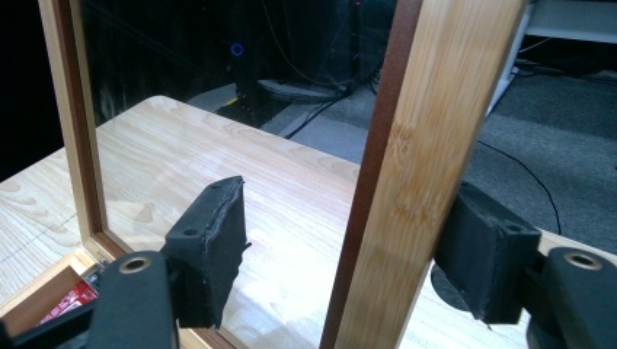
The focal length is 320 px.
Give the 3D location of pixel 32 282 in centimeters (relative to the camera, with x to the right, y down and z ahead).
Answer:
(-19.0, 7.4, 21.7)

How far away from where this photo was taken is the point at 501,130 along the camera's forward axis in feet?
4.411

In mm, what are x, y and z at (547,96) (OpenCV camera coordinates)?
(1128, -370, 1469)

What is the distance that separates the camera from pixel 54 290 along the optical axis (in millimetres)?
221

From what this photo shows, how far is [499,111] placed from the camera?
143.6 cm

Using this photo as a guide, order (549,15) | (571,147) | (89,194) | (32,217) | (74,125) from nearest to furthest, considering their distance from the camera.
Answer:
(74,125), (89,194), (32,217), (571,147), (549,15)

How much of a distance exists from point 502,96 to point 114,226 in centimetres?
173.0

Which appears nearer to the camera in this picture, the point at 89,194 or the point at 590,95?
the point at 89,194

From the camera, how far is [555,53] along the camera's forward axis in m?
1.557

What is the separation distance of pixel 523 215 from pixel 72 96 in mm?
1215

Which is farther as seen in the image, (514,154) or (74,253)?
(514,154)

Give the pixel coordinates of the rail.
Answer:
(430, 146)

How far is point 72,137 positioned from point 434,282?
0.927 feet

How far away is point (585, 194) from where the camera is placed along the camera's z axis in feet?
3.495

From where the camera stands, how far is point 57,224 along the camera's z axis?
35.5 cm

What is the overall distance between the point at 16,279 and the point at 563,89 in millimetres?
1989

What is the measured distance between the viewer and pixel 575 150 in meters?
1.209

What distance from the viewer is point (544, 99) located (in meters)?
1.460
